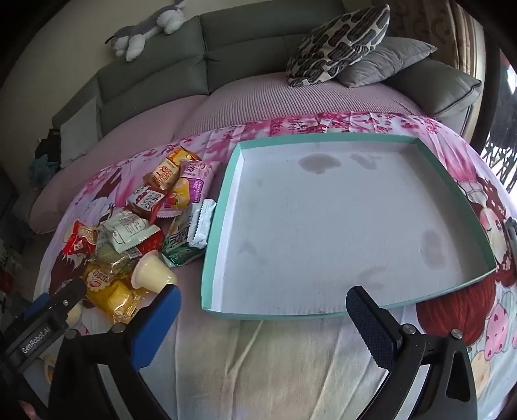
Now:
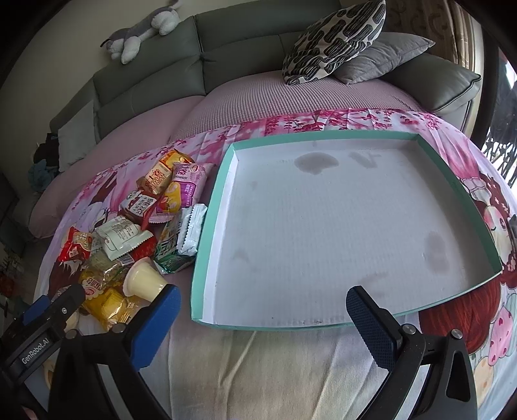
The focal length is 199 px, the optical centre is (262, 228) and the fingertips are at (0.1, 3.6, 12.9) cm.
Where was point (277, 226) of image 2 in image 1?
[282, 221]
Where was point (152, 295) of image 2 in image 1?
[159, 288]
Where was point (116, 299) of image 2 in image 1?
[123, 291]
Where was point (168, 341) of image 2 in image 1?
[175, 332]
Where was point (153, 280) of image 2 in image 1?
[161, 272]
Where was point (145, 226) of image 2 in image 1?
[153, 221]
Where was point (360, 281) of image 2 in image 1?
[360, 275]
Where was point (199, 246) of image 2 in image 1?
[208, 239]
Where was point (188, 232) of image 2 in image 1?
[199, 225]
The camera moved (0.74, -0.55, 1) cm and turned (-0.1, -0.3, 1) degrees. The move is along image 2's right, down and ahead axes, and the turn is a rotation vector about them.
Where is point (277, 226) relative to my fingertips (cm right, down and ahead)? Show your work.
Match in image 1: (282, 221)
Lens distortion: small
With the camera's turn undone = (282, 221) rotated by (0.1, 0.3, -1) degrees = (283, 220)
Disparity in x = 283 - 277 = 6 px, too small to triangulate
Estimated depth ~ 19.5 cm
Right of the camera = (x - centre x) * depth / focal length = (277 - 262) * 19.5 / 199 = 1.5 cm
Down from the camera = (y - centre y) * depth / focal length = (226 - 228) * 19.5 / 199 = -0.2 cm
From the fingertips = (right, down, depth) - fingertips = (1.5, -0.2, 19.5) - (0.1, 3.6, 12.9) = (1.4, -3.8, 6.6) cm
Is that point where the fingertips would close? no
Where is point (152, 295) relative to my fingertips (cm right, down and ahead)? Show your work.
Match in image 1: (159, 288)
Lens distortion: too large to triangulate
Estimated depth ~ 16.1 cm
Right of the camera ~ -10.5 cm
Down from the camera ~ 6.4 cm
From the fingertips = (right, down, depth) - fingertips = (-10.5, 6.4, 16.1) - (0.1, 3.6, 12.9) = (-10.6, 2.8, 3.2) cm
Is that point where the fingertips would close? no
